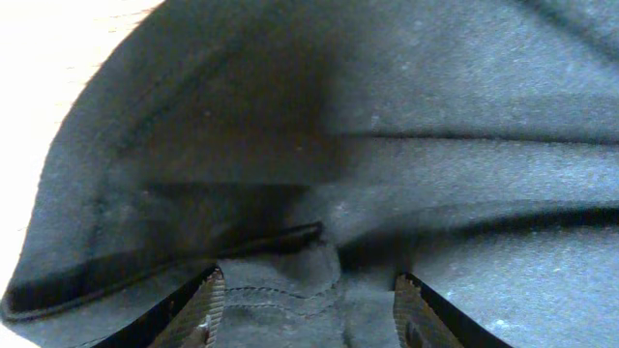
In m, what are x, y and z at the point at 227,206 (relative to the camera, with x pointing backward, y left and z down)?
(-0.096, 0.025, 0.010)

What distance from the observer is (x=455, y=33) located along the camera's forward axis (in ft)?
0.265

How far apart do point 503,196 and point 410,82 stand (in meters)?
0.045

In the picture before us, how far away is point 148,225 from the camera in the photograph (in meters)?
0.099

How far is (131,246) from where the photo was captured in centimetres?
10.1

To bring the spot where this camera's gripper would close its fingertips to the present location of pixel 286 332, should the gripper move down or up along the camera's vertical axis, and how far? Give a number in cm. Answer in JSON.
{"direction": "down", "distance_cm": 2.2}

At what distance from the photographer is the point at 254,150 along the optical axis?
9.1 cm

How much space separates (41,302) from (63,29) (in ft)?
0.288

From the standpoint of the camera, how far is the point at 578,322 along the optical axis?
10.9 centimetres

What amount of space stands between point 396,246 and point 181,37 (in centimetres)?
8.6

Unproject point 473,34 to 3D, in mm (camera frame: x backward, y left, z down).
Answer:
(-81, -42, -37)

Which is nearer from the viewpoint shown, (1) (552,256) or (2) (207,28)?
(2) (207,28)

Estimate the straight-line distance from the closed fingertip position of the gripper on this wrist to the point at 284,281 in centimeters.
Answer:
0.9

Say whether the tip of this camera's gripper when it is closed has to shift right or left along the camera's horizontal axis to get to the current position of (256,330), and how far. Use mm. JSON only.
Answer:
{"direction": "left", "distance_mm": 18}

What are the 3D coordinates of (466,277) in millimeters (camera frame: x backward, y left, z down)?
(-102, -51, 34)

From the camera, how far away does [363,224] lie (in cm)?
9.8

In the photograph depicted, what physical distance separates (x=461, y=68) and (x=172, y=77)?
78 mm

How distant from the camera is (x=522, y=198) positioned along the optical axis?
94 mm

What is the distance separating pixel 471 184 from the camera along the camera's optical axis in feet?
0.302

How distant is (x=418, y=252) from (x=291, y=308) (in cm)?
4.6

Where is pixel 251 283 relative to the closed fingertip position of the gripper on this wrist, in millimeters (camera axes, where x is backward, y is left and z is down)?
(-5, 18, 1)

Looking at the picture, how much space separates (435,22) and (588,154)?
0.061 m

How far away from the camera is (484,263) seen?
10.0 centimetres
